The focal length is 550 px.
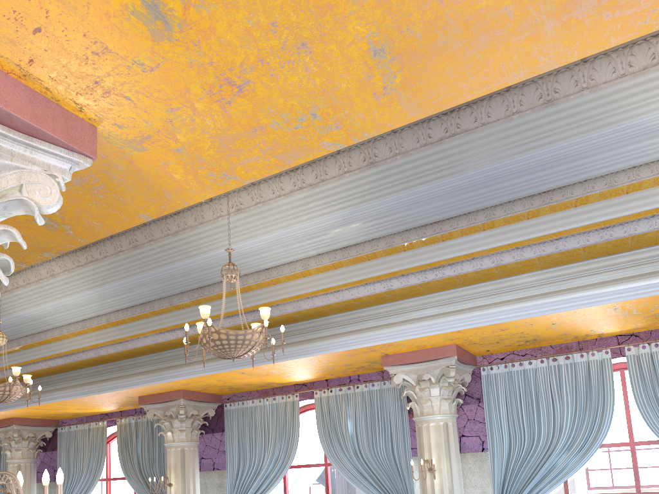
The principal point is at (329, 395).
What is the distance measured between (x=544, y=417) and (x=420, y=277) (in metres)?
2.74

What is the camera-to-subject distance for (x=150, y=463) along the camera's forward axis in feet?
35.8

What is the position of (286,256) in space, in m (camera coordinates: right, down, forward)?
(-0.53, -1.69, 6.70)

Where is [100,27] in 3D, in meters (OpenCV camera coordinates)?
(-0.78, -1.25, 1.88)

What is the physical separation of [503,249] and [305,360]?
3.02m

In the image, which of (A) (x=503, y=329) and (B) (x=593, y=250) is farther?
(A) (x=503, y=329)

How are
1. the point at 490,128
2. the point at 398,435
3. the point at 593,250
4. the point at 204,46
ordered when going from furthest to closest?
the point at 398,435
the point at 593,250
the point at 490,128
the point at 204,46

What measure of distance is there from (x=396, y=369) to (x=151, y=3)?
606cm

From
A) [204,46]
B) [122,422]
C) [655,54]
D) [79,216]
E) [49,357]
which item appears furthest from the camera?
[122,422]

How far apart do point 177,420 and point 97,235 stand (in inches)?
258

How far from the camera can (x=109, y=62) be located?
80.0 inches

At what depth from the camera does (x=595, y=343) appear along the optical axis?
7.33 metres

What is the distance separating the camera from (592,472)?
302 inches

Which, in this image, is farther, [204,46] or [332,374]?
[332,374]

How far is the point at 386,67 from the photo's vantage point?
7.03ft

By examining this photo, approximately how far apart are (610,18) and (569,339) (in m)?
5.78

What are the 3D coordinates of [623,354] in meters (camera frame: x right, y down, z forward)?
(3.81, -0.52, 7.16)

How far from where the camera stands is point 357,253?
20.6 ft

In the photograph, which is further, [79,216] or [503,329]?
[503,329]

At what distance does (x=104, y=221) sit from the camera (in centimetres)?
325

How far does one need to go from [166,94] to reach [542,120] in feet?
12.6

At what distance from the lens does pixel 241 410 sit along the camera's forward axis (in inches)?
392

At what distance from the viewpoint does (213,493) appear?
10.2m
